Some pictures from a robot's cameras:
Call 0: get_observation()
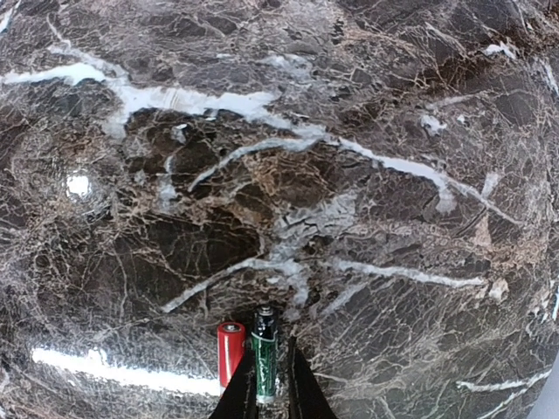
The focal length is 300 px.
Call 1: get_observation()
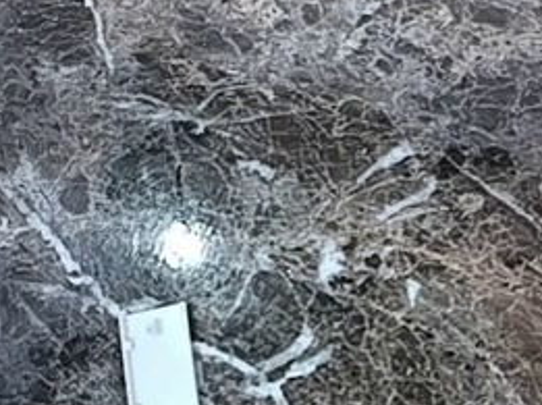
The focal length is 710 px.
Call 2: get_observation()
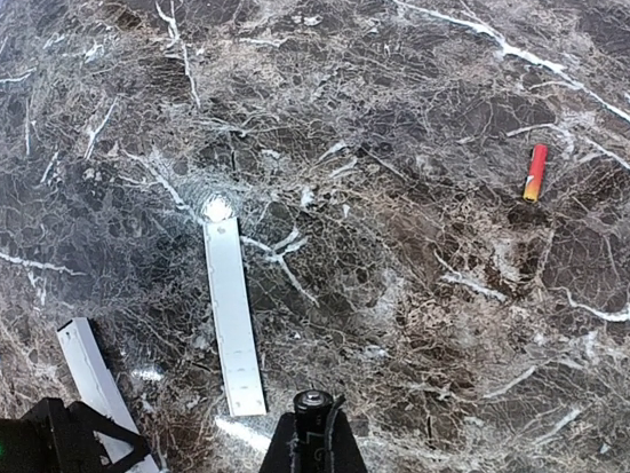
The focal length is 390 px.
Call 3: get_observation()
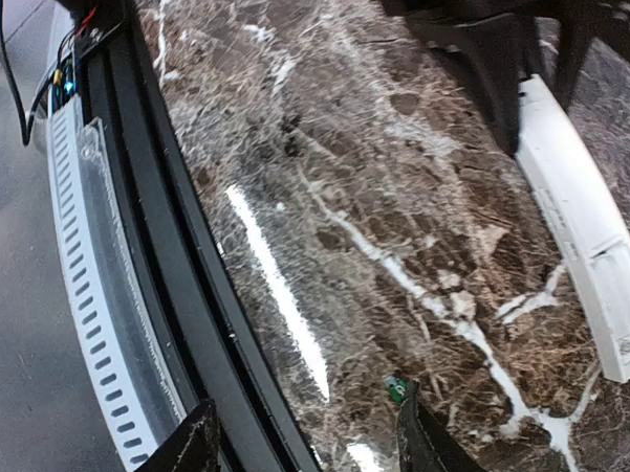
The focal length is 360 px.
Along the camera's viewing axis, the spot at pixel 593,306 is 13 centimetres out.
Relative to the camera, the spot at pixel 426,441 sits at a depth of 7 centimetres.
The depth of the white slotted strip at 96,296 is 20 centimetres.
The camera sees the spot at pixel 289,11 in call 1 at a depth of 28 centimetres.
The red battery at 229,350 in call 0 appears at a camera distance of 10 centimetres.
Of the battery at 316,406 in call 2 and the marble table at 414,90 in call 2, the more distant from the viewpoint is the marble table.
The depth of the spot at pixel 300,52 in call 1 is 28 centimetres.
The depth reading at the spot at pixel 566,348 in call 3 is 14 centimetres.
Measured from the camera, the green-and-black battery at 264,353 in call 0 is 10 centimetres away.
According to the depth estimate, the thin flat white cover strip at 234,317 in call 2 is 28 centimetres from the camera.
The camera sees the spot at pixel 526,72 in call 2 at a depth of 27 centimetres.
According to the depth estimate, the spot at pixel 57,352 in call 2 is 32 centimetres from the camera.
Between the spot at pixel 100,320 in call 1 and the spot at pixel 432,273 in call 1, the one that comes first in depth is the spot at pixel 432,273 in call 1.
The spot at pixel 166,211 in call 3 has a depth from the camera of 21 centimetres.
